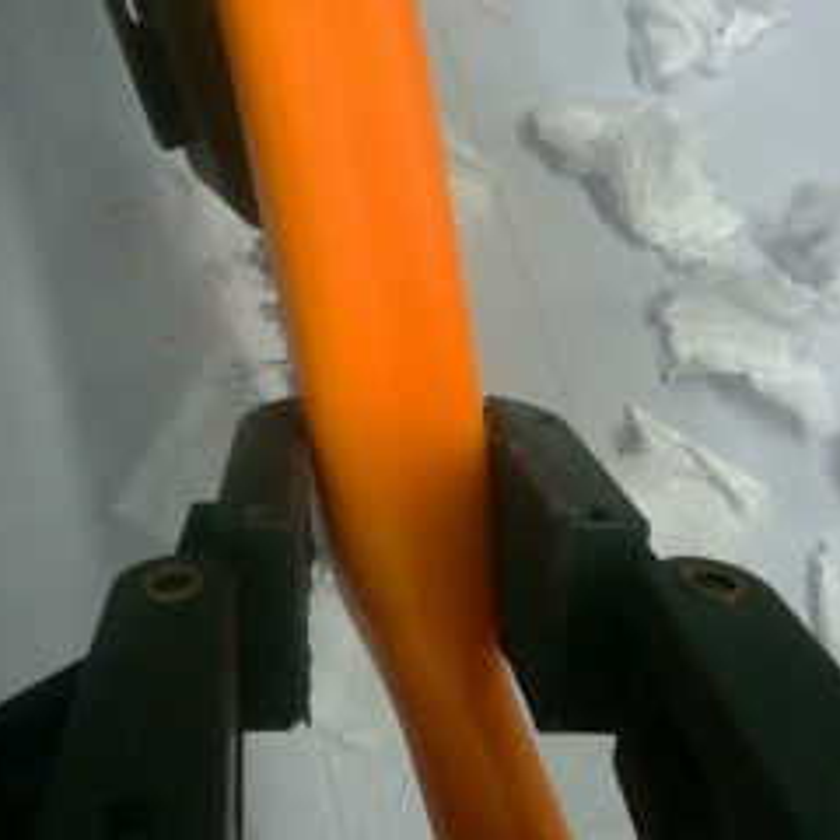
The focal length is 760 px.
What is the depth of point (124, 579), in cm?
7.1
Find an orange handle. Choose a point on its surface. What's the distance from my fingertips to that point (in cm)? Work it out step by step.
Where the fingertips would meet: at (387, 463), depth ~ 11.2 cm
Orange handle: at (327, 54), depth ~ 8.1 cm
Ahead = object depth - fingertip depth = 8.1 - 11.2 = -3.1 cm
Right of the fingertips ~ -0.9 cm
Down from the fingertips ~ -4.5 cm
Distance = sqrt(ahead**2 + right**2 + down**2) = sqrt((-3.1)**2 + (-0.9)**2 + (-4.5)**2) = 5.5 cm
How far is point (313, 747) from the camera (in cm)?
18.2
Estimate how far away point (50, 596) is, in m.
0.183
